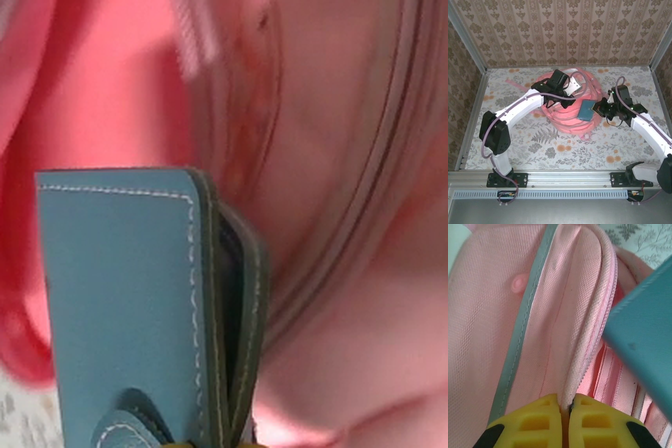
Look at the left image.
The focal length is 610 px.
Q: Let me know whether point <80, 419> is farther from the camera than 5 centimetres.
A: yes
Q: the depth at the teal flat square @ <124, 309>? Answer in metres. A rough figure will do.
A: approximately 0.10 metres
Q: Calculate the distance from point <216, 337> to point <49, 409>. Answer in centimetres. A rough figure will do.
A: approximately 45 centimetres
